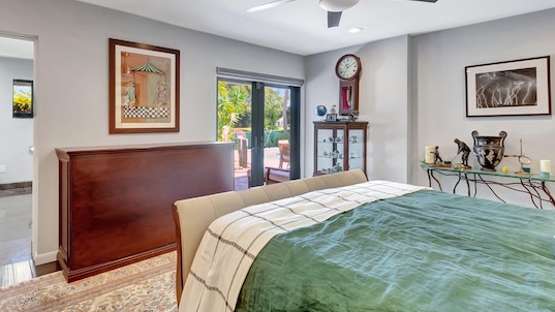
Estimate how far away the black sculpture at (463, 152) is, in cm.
335.0
